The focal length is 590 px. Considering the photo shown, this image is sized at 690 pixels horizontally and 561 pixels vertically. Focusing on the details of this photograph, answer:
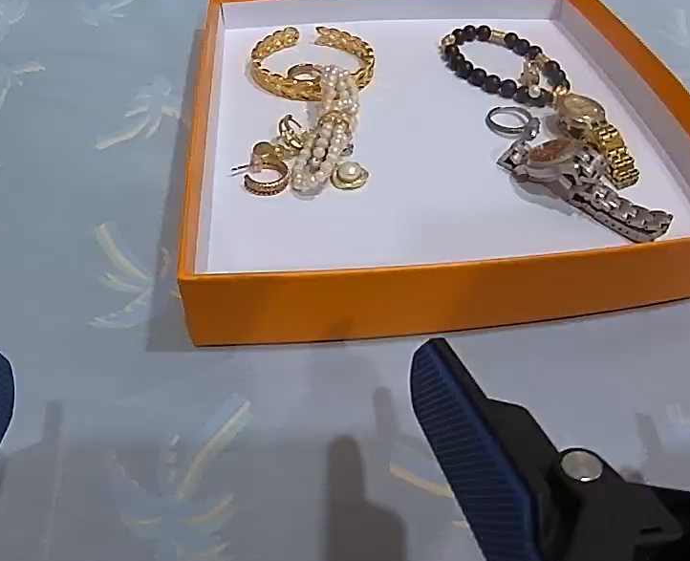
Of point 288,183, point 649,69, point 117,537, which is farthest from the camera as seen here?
point 649,69

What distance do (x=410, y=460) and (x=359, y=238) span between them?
0.08m

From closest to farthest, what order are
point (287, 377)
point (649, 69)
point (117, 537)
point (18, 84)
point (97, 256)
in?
point (117, 537)
point (287, 377)
point (97, 256)
point (649, 69)
point (18, 84)

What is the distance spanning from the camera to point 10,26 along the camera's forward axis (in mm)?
299

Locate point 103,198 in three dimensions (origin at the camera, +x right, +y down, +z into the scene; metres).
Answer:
(-0.091, -0.030, 0.208)

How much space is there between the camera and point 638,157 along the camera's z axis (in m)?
0.23

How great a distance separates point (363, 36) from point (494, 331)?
0.612ft

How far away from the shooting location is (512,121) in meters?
0.25

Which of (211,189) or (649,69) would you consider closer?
(211,189)

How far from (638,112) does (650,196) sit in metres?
0.06

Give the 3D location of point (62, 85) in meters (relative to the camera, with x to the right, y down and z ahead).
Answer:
(-0.141, -0.097, 0.259)

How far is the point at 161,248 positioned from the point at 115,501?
91 mm

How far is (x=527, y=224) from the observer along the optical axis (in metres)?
0.21

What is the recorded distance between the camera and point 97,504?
13.4cm

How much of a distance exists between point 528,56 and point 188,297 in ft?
0.73

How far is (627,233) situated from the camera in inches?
7.93

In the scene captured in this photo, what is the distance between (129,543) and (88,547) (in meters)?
0.01

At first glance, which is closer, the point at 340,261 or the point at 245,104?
the point at 340,261

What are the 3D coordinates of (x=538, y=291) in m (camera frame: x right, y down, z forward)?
(0.057, 0.004, 0.167)

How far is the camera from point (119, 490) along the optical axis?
137mm

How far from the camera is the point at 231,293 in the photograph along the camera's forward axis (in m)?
0.16

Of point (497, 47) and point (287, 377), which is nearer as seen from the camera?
point (287, 377)

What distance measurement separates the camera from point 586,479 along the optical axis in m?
0.08
